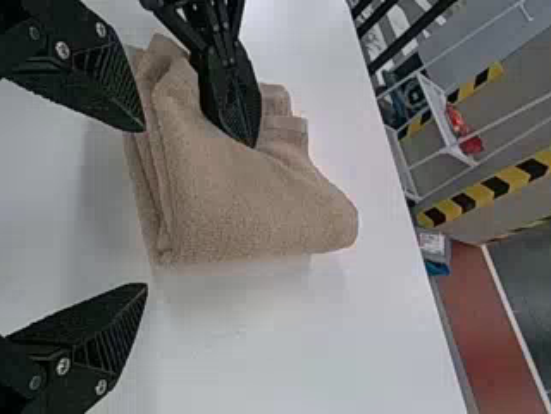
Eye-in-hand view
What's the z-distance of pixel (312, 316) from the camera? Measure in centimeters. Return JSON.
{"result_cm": 32.9}

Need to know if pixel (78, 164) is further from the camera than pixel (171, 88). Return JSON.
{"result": false}

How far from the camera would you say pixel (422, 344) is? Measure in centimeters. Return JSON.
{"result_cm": 40.5}

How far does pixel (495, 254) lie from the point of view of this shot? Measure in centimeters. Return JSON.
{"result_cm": 294.8}

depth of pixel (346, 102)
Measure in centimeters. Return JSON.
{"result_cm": 56.5}

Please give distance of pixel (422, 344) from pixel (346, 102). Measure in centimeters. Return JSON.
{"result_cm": 35.2}

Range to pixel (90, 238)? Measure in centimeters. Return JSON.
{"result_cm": 24.5}

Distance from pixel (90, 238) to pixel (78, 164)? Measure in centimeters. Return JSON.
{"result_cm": 5.7}

